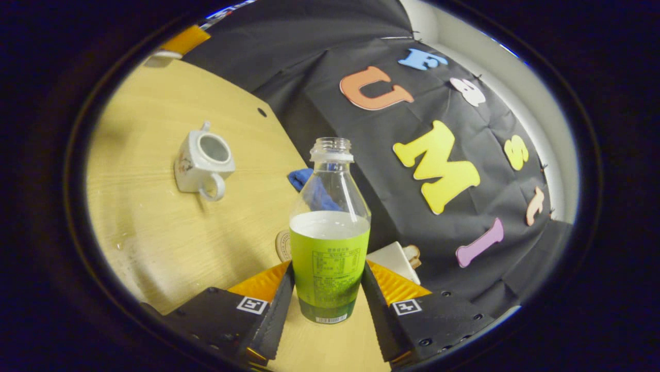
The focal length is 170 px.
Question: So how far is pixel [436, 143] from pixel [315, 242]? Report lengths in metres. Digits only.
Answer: 0.741

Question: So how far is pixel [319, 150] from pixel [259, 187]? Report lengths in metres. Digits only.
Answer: 0.262

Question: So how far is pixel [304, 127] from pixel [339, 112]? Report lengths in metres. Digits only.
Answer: 0.175

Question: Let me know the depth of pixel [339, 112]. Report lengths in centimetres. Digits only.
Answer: 67.2

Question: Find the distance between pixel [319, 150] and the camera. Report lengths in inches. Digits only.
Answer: 4.4

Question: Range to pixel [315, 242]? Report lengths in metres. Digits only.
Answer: 0.098

